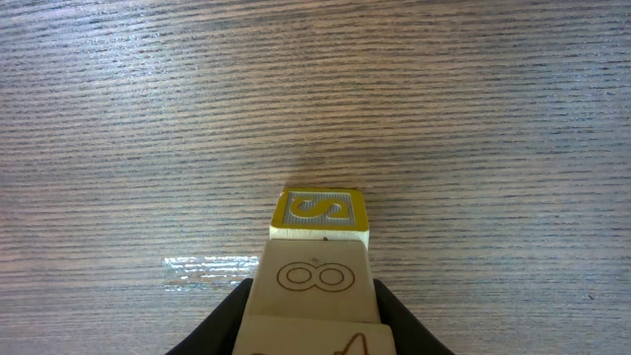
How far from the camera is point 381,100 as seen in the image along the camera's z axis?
0.357 feet

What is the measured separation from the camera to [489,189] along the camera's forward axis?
0.120 metres

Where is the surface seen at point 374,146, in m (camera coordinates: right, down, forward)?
(0.022, -0.011, 0.115)

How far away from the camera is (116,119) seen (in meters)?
0.115

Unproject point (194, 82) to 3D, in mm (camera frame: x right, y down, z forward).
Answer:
(-40, -32, 109)

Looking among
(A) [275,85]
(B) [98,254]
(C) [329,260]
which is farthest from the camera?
(B) [98,254]

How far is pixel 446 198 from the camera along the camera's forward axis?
122 mm

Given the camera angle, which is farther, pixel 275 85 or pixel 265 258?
pixel 275 85

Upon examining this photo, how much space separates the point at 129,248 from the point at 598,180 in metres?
0.188

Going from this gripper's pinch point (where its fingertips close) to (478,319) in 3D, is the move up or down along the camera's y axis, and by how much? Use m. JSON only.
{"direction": "down", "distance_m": 0.030}

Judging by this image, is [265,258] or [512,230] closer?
[265,258]

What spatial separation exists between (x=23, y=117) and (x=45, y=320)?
0.103m

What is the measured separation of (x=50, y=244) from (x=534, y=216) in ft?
0.659

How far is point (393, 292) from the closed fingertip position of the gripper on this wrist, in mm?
60

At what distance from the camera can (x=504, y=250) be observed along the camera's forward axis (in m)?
0.130

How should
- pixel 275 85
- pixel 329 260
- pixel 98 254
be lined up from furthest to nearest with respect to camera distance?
1. pixel 98 254
2. pixel 275 85
3. pixel 329 260

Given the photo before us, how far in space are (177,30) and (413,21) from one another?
7.5 centimetres

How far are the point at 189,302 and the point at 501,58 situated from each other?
158 mm

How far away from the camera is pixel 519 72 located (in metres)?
0.104

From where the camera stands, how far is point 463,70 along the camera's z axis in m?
0.104

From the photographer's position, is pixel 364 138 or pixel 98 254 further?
pixel 98 254

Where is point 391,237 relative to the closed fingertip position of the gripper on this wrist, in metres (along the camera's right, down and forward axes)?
(0.032, -0.010, 0.034)

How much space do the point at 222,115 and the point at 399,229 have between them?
8.0cm

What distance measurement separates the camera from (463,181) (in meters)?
0.119

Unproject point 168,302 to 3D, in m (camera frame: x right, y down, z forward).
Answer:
(-0.067, 0.058, 0.147)

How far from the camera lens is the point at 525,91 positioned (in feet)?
0.347

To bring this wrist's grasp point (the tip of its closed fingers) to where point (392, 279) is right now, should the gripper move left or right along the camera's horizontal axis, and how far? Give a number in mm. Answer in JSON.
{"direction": "right", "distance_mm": 35}
